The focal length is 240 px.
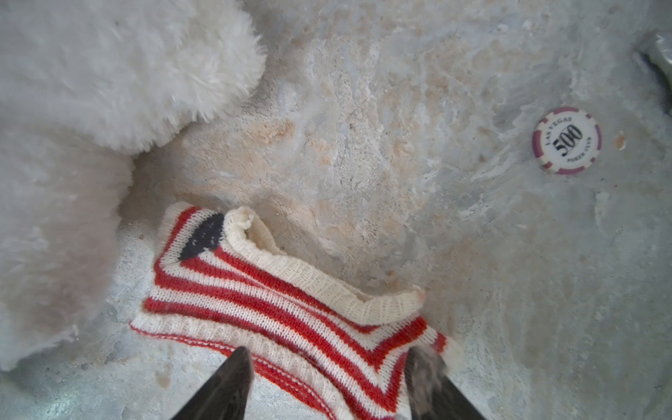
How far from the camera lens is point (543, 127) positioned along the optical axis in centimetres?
15.3

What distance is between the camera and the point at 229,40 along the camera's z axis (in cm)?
11.9

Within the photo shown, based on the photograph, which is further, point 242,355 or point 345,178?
point 345,178

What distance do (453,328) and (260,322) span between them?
5.02 inches

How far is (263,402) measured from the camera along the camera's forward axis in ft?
0.539

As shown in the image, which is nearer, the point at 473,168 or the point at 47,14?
the point at 47,14

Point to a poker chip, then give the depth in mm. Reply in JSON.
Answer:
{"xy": [566, 140], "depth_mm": 152}

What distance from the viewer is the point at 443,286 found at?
15.7cm

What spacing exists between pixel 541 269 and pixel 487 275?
0.035 m

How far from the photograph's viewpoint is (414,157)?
0.160 m

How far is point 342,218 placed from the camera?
0.162 metres

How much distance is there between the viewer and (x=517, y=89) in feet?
0.515

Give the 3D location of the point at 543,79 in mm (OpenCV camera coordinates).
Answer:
(145, -91, 156)

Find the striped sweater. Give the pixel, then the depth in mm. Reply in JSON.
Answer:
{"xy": [277, 309], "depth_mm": 158}

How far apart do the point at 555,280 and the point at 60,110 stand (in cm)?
28.8

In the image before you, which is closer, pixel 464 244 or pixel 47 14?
pixel 47 14

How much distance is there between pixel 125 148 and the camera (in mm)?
133

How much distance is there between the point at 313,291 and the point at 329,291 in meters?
0.010

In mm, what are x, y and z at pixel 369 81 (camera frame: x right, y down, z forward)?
(32, -93, 162)
